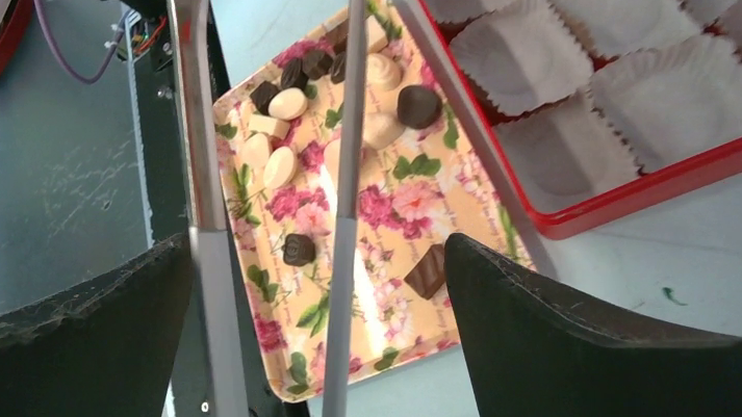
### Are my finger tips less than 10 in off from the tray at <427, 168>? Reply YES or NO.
YES

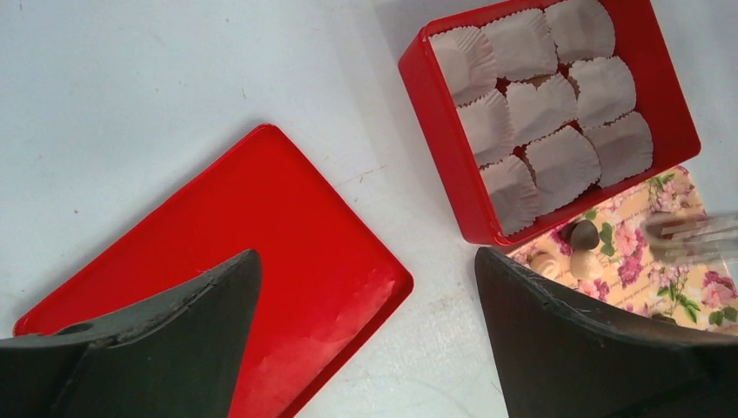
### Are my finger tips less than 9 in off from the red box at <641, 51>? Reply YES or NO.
NO

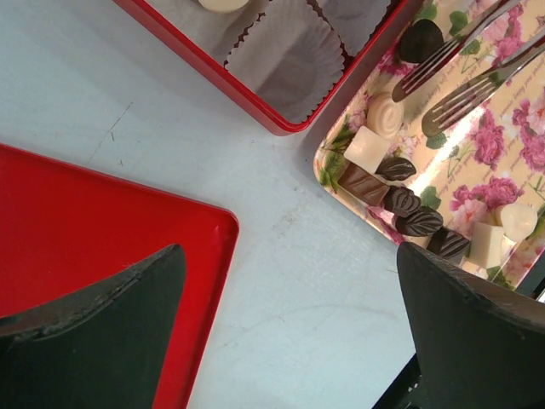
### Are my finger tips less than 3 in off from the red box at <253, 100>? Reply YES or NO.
NO

